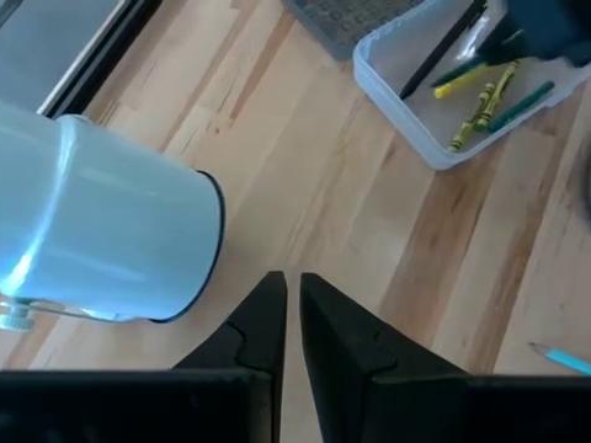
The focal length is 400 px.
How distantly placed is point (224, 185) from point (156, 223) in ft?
0.442

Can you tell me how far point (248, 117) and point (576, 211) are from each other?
283 mm

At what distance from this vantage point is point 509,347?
0.983ft

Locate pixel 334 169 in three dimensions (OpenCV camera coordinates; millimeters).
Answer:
(32, -45, 349)

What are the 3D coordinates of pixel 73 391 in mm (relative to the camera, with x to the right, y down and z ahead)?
(-20, 15, 33)

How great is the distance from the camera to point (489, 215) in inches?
13.15

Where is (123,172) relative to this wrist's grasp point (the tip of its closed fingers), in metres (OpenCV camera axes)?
(-0.091, -0.046, 0.094)

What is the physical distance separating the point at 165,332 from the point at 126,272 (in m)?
0.111

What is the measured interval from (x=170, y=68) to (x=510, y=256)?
1.136ft

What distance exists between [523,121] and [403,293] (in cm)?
18.9

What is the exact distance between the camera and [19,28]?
1.641 metres

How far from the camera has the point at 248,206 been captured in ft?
1.107

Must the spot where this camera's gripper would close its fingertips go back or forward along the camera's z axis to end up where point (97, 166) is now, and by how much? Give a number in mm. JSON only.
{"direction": "forward", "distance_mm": 84}

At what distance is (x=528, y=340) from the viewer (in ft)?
0.989

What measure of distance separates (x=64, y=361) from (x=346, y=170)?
276mm

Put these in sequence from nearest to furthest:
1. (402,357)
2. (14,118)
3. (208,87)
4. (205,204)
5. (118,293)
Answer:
(402,357)
(14,118)
(118,293)
(205,204)
(208,87)

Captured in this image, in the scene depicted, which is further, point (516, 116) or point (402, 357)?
point (516, 116)

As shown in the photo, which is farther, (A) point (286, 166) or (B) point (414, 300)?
(A) point (286, 166)

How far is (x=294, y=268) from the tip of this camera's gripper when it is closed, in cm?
21.0

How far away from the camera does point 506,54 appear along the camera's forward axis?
305mm

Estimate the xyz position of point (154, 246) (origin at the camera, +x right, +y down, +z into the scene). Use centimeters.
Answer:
(-7.8, 1.4, 21.4)

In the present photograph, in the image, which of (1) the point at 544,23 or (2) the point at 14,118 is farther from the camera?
(1) the point at 544,23

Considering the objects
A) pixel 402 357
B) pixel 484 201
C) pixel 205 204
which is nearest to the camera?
pixel 402 357

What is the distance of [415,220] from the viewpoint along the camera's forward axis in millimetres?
333

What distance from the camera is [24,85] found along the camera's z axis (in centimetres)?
154.2

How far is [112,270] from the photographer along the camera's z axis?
20.3 cm

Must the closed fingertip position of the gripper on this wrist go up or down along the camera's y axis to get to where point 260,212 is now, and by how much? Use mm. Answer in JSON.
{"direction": "up", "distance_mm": 28}
